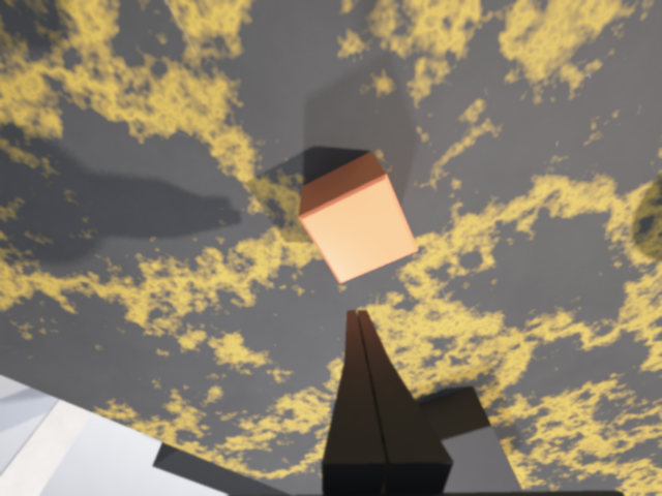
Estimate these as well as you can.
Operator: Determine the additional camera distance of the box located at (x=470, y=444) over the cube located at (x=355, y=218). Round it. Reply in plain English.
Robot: The distance from the camera to the box located at (x=470, y=444) minus the distance to the cube located at (x=355, y=218) comes out to 11 centimeters.
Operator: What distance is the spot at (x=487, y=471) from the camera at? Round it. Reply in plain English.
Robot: The camera sees the spot at (x=487, y=471) at a depth of 27 centimeters.
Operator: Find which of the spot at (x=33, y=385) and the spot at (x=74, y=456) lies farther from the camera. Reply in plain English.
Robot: Of the spot at (x=33, y=385) and the spot at (x=74, y=456), the one sitting further away is the spot at (x=74, y=456).
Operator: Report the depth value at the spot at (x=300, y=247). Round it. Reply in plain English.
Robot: The range from the camera to the spot at (x=300, y=247) is 19 centimeters.
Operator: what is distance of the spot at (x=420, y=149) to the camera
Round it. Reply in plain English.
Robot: The range from the camera to the spot at (x=420, y=149) is 16 centimeters.
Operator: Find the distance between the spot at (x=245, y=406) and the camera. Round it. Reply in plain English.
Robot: The depth of the spot at (x=245, y=406) is 27 centimeters.
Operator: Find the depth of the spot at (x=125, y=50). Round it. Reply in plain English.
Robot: Seen from the camera, the spot at (x=125, y=50) lies at a depth of 13 centimeters.
